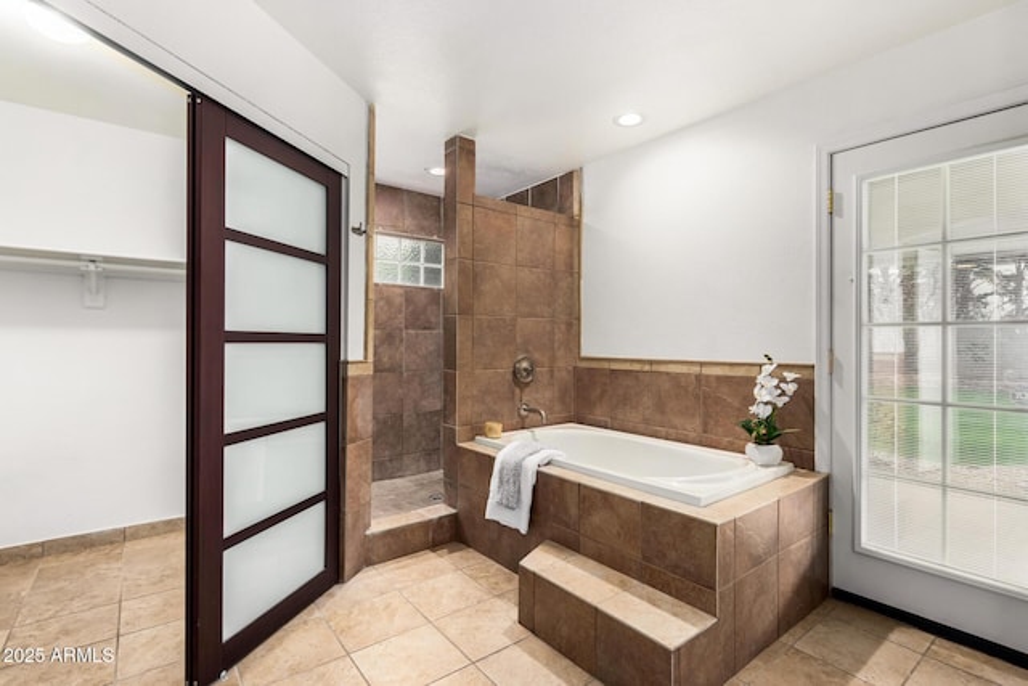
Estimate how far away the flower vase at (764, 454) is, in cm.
240.2
